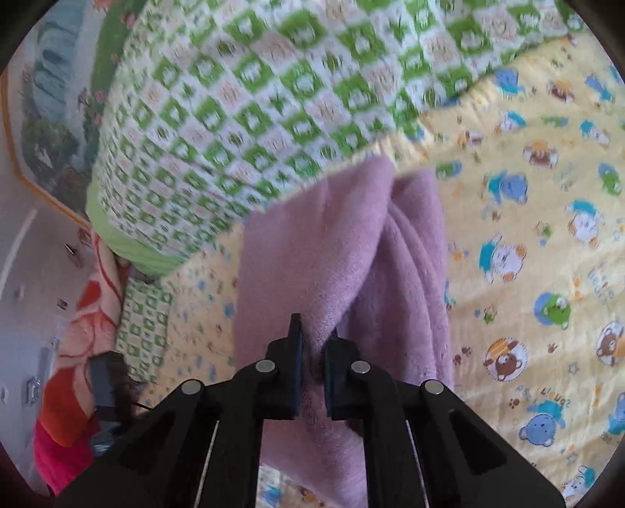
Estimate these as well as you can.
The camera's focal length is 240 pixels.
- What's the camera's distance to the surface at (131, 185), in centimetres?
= 36.2
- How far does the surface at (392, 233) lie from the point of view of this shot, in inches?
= 5.8
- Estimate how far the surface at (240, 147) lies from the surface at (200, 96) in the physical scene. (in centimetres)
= 9.3
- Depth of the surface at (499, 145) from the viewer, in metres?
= 0.145
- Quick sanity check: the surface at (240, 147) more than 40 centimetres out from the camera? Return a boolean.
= False
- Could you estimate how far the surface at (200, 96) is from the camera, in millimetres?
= 230
